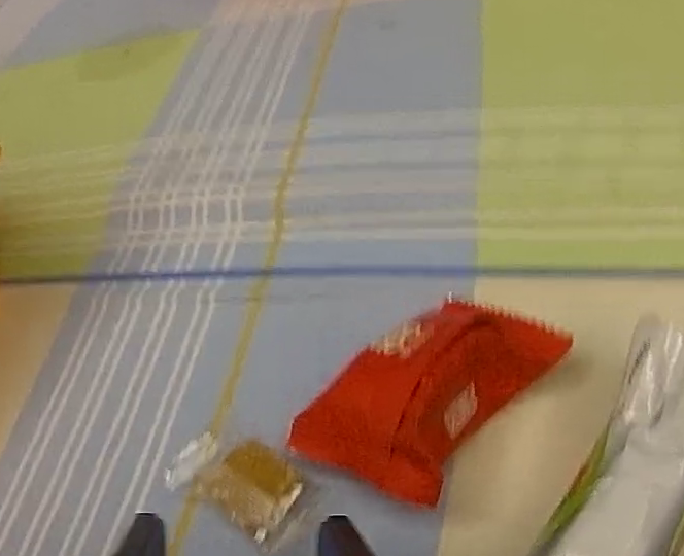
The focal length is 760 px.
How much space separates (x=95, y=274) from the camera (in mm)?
285

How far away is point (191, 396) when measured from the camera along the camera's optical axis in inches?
9.20

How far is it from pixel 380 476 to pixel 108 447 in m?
0.093

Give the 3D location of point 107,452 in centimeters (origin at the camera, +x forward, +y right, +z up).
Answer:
(22.7, -7.2, -5.4)

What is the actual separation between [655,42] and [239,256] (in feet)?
0.641

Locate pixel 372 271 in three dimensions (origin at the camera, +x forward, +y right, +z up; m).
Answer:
(0.250, 0.010, 0.002)

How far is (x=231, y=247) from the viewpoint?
0.275 metres

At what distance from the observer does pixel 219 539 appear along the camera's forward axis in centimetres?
19.8

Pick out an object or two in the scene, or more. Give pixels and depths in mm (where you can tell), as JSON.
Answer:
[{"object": "clear-wrapped brown candy", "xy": [249, 487]}, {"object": "silver pouch", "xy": [645, 472], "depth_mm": 159}, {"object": "red packet", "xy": [419, 408], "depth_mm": 184}]

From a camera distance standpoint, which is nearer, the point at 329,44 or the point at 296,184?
the point at 296,184

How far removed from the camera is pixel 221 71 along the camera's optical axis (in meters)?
0.360

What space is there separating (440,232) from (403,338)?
0.207 feet

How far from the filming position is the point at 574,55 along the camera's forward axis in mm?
302

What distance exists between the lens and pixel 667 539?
0.149 meters

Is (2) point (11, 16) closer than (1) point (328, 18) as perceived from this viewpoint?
No

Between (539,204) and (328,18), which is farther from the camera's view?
(328,18)

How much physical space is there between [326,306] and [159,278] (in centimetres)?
6.8

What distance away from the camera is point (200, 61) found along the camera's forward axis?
37.4 centimetres
